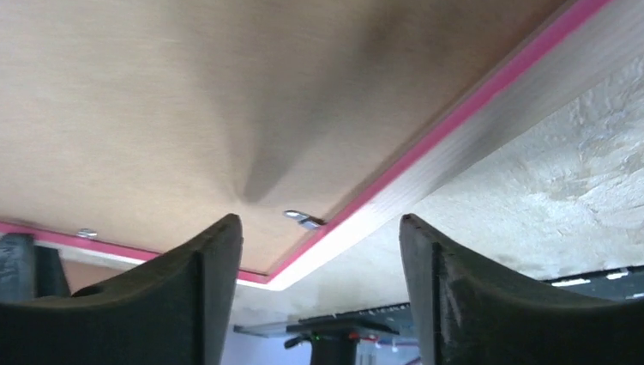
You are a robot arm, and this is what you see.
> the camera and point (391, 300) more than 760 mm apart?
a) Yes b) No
b
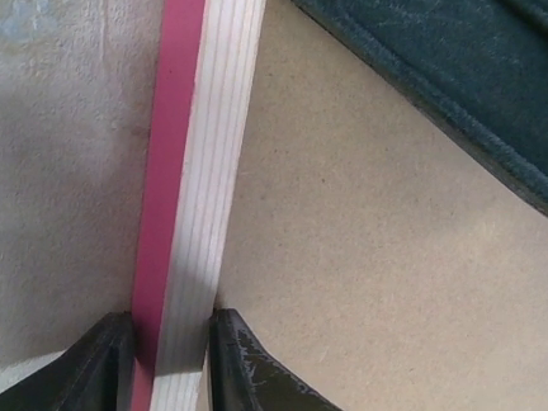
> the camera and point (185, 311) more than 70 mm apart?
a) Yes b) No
a
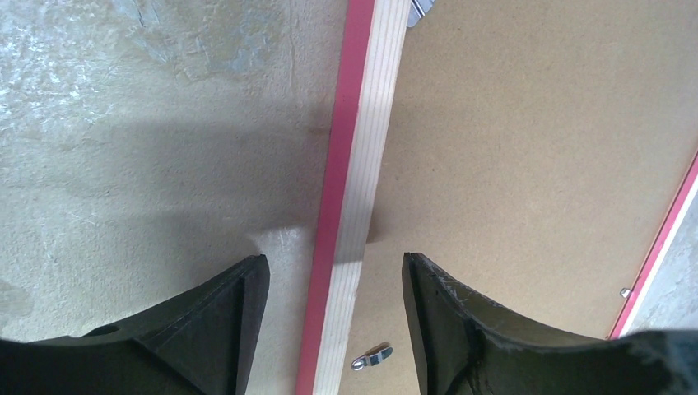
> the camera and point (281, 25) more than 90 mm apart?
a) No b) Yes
b
